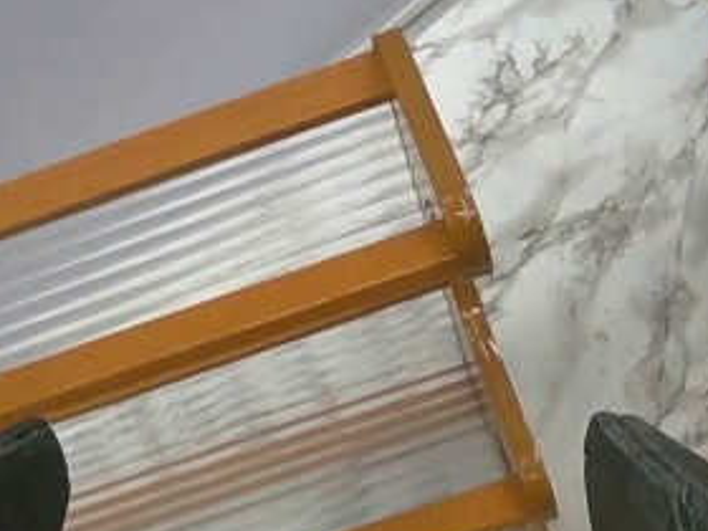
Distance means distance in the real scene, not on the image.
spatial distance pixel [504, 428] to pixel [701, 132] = 36.4 cm
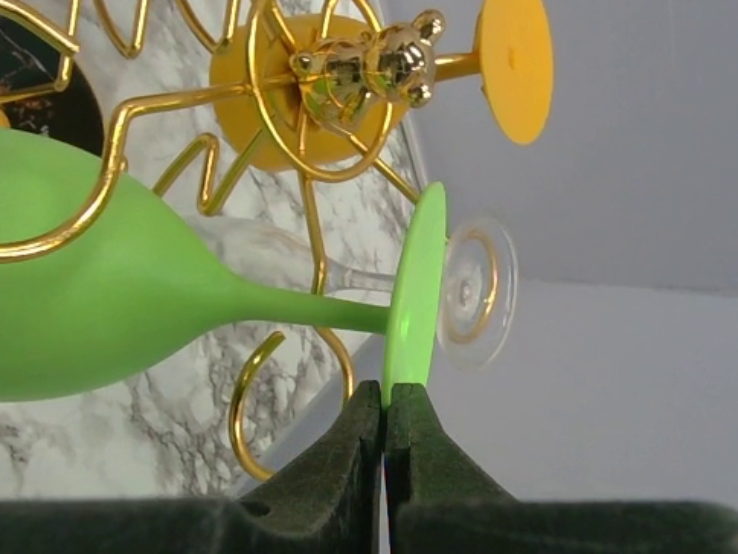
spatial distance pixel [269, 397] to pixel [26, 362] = 43.5 cm
